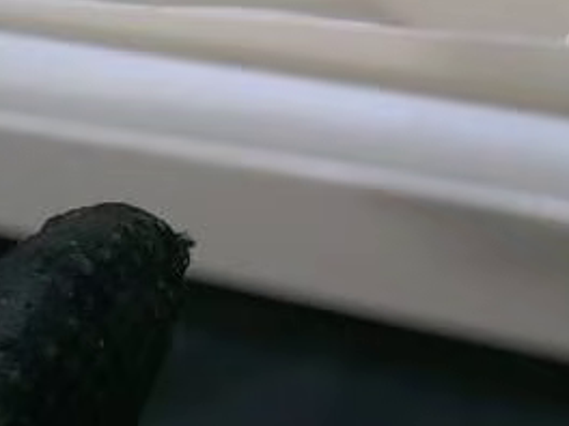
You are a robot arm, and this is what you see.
### What is the depth value of point [393, 239] in cm? Round it. Number only.
15

### Range to point [285, 422] in cm? Round it. Number only.
16

### Report the depth value at point [91, 78]. Use cm. Round it. Number only.
17

### For this image, determine the depth of point [154, 76]. Use cm. Round it. Number only.
17

### Where along the depth axis is point [404, 332], counting from the camera in cm? Round it. Number only.
16

### What is the distance between the camera and point [464, 270] in cm? Round it. Number only.
15

### How far away does point [509, 407] sit from the point where this was shot in cm? Round it. Number only.
15

